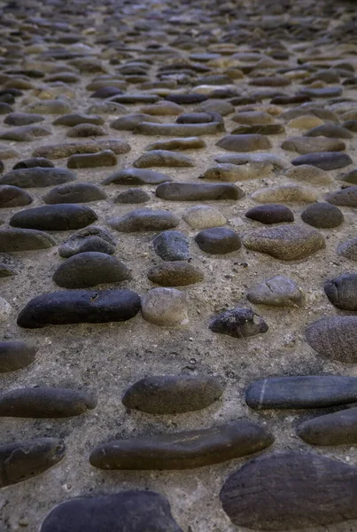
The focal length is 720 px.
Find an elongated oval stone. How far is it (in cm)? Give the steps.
Location: (183, 448)
Edges: (89, 460), (272, 435)
Span in pixels = √((272 - 89)² + (460 - 435)²) = 185 px
Actual span ≈ 17.5 cm
Depth = focal length · actual span / span in pixels = 720 · 17.5 / 185 = 68.1 cm
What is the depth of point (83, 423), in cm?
72.8
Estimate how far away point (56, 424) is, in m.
0.73
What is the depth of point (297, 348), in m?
0.83
